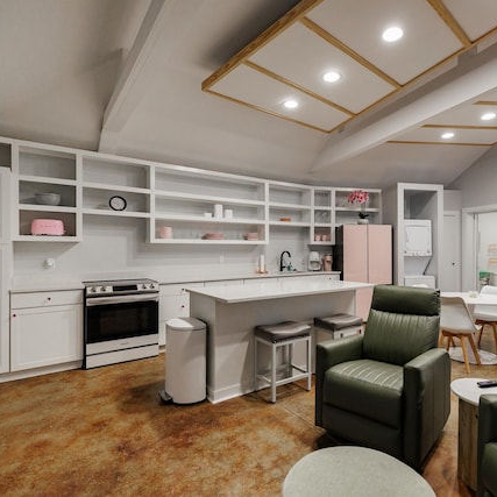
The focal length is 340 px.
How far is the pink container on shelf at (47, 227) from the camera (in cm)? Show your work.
Endpoints: (30, 227), (64, 228)
True size ≈ 37.3 cm
Apparent size = sqrt((64 - 30)^2 + (228 - 227)^2) = 34 px
Depth = focal length * true size / apparent size = 340 * 37.3 / 34 = 373.0 cm
